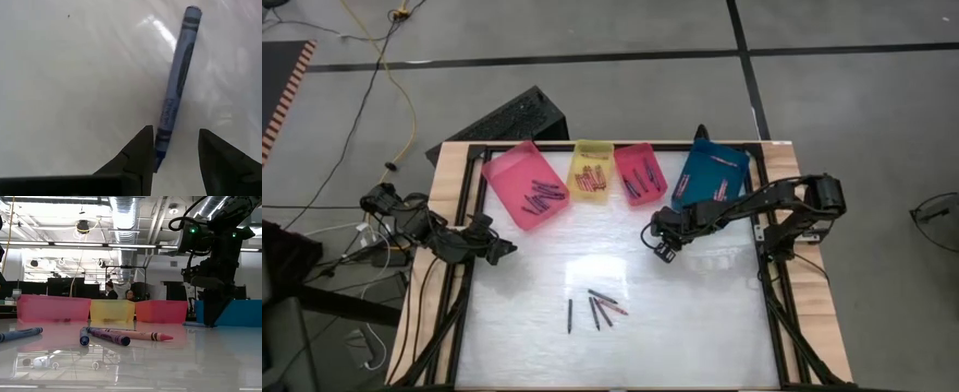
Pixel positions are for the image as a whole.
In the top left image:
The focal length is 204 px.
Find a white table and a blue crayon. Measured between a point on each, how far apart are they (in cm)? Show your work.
White table: at (49, 83), depth ≈ 10.6 cm
Blue crayon: at (176, 83), depth ≈ 10.7 cm
Offset in the image plane ≈ 6.6 cm
Depth offset = 10.7 - 10.6 = 0.1 cm
Distance = √(offset in the image plane² + depth offset²) = √(6.6² + 0.1²) = 6.6 cm
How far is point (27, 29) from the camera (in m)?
0.104
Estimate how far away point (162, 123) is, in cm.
10.8
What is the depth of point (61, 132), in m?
0.107
